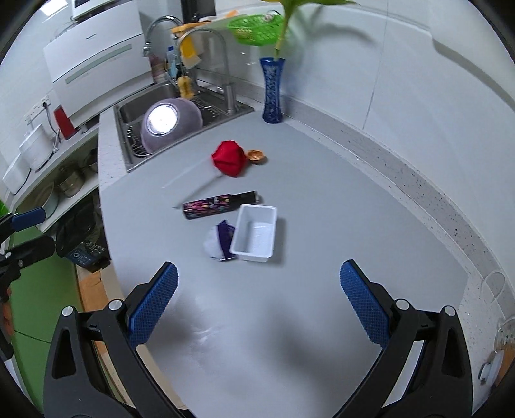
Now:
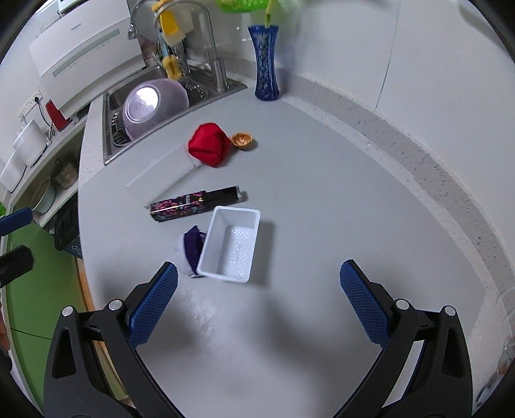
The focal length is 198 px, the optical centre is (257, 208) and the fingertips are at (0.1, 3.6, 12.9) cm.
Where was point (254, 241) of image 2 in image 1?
[274, 229]
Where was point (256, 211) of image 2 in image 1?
[274, 208]
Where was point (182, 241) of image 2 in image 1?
[216, 231]
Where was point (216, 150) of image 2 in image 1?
[237, 163]
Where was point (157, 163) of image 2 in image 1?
[190, 170]
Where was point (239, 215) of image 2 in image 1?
[260, 211]
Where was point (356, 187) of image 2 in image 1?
[348, 193]
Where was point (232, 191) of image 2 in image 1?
[251, 195]
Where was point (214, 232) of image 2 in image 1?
[241, 223]
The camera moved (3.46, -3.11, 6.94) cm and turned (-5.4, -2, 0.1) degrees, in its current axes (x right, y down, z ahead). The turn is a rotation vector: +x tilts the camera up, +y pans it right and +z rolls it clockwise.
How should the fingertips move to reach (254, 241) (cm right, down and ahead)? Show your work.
Same point in image 1: (274, 229)
Lens distortion: small
Corrected for the turn = (274, 229) rotated by (5.4, 2, -0.1) degrees = (281, 210)
Shift in y = 210 - 241 = -31 px
Pixels from centre = 210 - 208 = 2 px
Depth = (focal length * move down - pixels from centre * move ahead) / shift = (198 * (-3.11) - 2 * 6.94) / (-31) = (-615.78 - 13.88) / (-31) = -629.66 / (-31) = 20.3 cm
Right of the camera = (x - centre x) * depth / focal length = (254 - 257) * 20.3 / 198 = -0.3 cm
Down from the camera = (y - centre y) * depth / focal length = (241 - 208) * 20.3 / 198 = 3.4 cm
Offset = (right, down, depth) - fingertips = (-0.3, 3.4, 20.3) - (0.1, 3.6, 12.9) = (-0.4, -0.2, 7.4) cm
Between the fingers? no
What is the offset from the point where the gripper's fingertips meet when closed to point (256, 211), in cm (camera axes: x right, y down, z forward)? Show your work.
Same point in image 1: (274, 208)
Lens distortion: small
Corrected for the turn = (274, 208) rotated by (5.4, 2, -0.1) degrees = (281, 189)
Shift in x = 281 - 256 = 25 px
Pixels from centre = 281 - 257 = 24 px
Depth = (focal length * move right - pixels from centre * move ahead) / shift = (198 * 3.46 - 24 * 6.94) / 25 = (685.08 - 166.56) / 25 = 518.52 / 25 = 20.7 cm
Right of the camera = (x - centre x) * depth / focal length = (256 - 257) * 20.7 / 198 = -0.1 cm
Down from the camera = (y - centre y) * depth / focal length = (211 - 208) * 20.7 / 198 = 0.3 cm
Offset = (right, down, depth) - fingertips = (-0.1, 0.3, 20.7) - (0.1, 3.6, 12.9) = (-0.2, -3.3, 7.8) cm
Between the fingers? no
